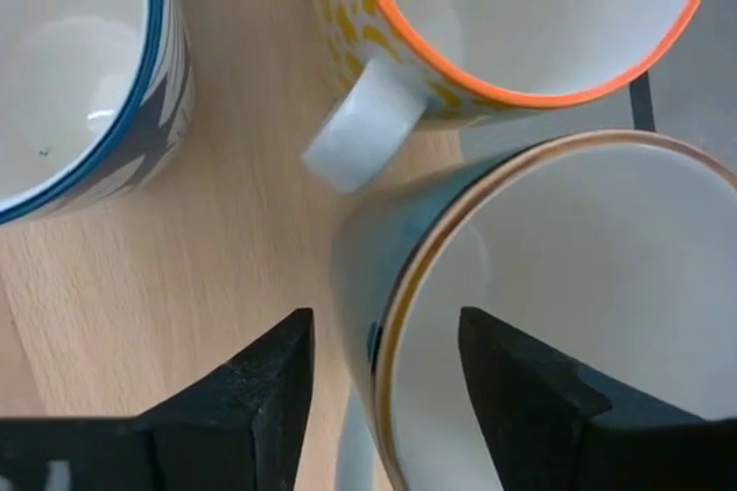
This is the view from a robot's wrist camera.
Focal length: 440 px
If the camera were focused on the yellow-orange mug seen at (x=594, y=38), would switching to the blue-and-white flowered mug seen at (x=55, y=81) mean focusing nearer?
no

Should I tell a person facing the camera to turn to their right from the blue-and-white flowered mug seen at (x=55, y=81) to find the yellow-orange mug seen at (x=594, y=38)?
no

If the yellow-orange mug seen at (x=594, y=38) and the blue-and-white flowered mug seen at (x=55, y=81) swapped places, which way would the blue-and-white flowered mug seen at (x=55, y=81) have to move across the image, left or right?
right

